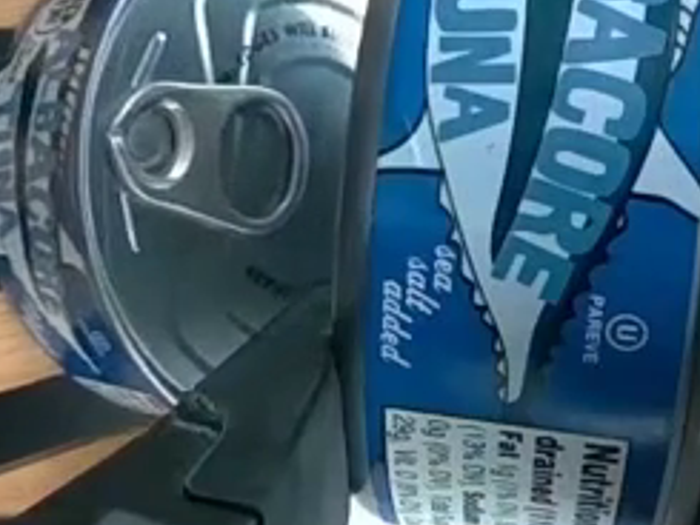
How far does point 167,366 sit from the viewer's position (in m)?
0.125

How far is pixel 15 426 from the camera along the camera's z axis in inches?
5.76

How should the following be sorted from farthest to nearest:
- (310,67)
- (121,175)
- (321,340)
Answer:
1. (310,67)
2. (121,175)
3. (321,340)

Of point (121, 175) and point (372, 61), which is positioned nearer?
point (372, 61)

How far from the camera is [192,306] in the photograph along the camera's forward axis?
0.128 m

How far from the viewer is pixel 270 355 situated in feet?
0.281

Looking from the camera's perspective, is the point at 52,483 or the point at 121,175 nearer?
the point at 121,175

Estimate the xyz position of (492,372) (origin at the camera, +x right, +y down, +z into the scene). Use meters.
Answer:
(0.013, 0.009, 0.082)

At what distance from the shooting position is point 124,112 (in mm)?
120

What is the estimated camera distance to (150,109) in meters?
0.123

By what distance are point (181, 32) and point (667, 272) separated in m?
0.077

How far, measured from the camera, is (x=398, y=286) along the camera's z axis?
82 mm

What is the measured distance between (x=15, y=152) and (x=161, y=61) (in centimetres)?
2.4

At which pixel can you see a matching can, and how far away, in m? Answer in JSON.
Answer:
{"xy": [172, 152], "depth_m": 0.125}

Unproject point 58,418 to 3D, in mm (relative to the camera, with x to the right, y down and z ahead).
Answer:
(-45, 24, 151)

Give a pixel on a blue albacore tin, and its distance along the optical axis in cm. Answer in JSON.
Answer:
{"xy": [555, 204], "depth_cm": 7.7}

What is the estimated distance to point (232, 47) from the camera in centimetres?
13.2

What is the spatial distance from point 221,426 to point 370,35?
37 millimetres
